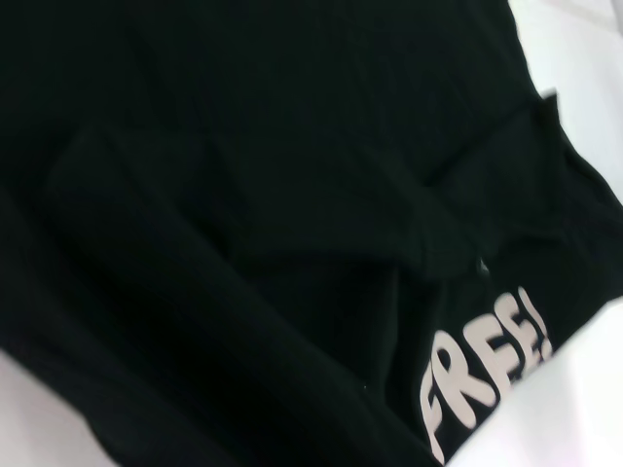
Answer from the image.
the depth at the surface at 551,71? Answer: 0.576 metres, roughly.
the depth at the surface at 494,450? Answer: 0.337 metres, roughly.
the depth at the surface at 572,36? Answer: 0.649 metres, roughly.
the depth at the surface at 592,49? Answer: 0.683 metres, roughly.
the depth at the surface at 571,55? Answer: 0.629 metres, roughly.
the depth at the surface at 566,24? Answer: 0.645 metres, roughly.
